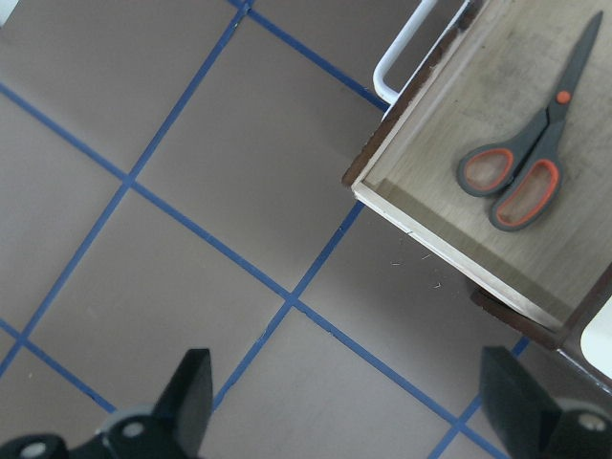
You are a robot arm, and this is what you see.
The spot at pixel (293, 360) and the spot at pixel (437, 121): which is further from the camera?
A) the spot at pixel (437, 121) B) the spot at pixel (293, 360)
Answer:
B)
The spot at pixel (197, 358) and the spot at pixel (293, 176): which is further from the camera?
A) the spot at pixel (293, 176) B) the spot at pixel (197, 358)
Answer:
A)
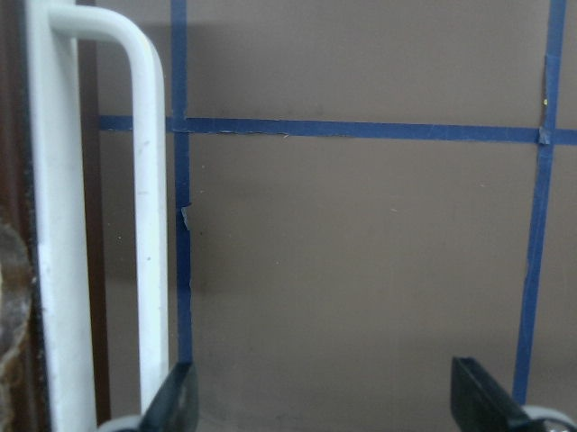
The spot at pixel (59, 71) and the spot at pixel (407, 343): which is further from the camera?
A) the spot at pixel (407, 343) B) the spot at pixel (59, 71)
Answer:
A)
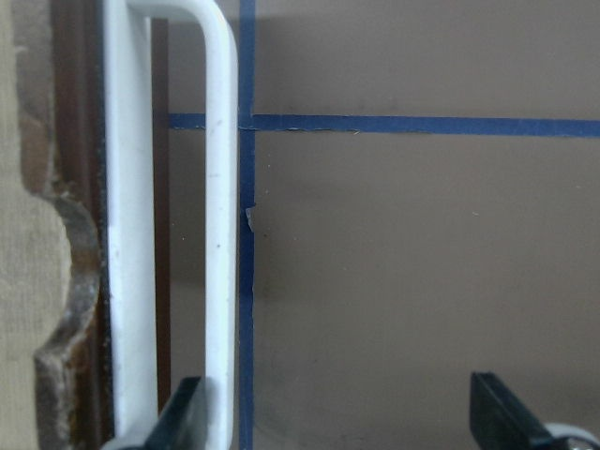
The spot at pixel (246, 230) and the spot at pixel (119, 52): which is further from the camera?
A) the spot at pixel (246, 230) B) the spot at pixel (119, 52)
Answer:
A)
